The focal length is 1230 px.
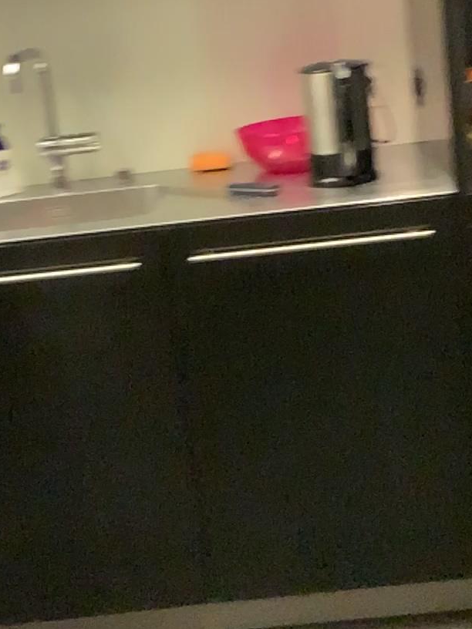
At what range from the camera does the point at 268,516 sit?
246 centimetres

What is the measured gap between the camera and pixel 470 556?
2.50m

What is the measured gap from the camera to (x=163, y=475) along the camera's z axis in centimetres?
244

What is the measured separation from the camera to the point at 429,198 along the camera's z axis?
2.28 m

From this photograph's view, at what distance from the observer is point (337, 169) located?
2393 mm

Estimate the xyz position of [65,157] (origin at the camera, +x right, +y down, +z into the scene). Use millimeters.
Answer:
(-395, -363, 2857)

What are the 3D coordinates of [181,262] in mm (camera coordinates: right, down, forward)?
(-102, -99, 2310)

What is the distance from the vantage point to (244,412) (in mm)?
2399

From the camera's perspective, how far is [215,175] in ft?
9.24

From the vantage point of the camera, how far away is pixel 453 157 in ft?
7.86

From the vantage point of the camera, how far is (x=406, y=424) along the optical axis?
2.40m
